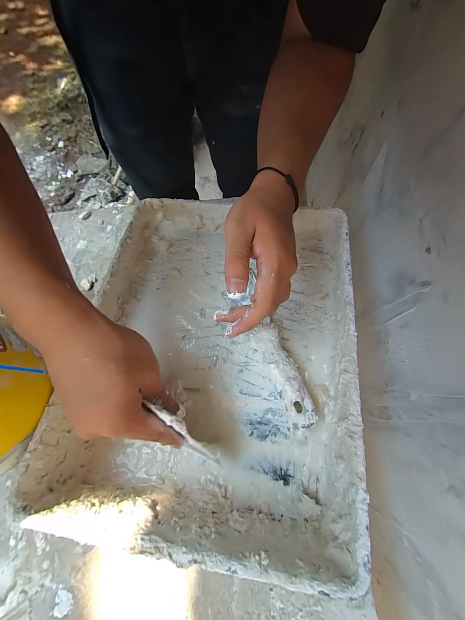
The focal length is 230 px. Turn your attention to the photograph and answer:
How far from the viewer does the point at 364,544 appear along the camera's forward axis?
0.531 feet

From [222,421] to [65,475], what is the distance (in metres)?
0.16

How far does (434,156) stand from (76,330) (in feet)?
1.19

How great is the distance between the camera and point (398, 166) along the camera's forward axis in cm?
28.6

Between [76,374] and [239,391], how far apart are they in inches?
6.19

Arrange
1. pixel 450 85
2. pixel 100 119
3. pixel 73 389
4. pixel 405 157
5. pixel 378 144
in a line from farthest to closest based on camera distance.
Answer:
pixel 100 119 → pixel 378 144 → pixel 405 157 → pixel 450 85 → pixel 73 389

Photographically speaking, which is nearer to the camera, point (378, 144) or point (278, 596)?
point (278, 596)

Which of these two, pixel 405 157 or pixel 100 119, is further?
pixel 100 119

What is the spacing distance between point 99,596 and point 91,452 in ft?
0.41

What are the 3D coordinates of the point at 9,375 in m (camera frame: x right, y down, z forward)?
(-0.174, 0.051, 0.190)

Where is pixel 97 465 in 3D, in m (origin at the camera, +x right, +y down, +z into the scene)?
(-0.143, 0.166, 0.257)

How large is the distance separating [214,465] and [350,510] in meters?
0.14

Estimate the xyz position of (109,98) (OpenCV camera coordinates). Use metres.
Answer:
(-0.200, -0.345, 0.386)

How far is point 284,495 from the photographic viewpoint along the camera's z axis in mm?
238

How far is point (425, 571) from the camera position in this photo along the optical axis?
9.73 inches

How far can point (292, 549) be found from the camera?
0.611 feet

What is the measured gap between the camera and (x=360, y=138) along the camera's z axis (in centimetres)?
38.2

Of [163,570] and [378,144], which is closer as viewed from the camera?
[163,570]

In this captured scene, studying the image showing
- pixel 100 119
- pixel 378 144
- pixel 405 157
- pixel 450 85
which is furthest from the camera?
pixel 100 119

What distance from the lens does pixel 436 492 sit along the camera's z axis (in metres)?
0.23

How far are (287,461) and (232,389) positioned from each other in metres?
0.10

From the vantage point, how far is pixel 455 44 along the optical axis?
0.692 feet

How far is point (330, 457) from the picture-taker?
23.0cm
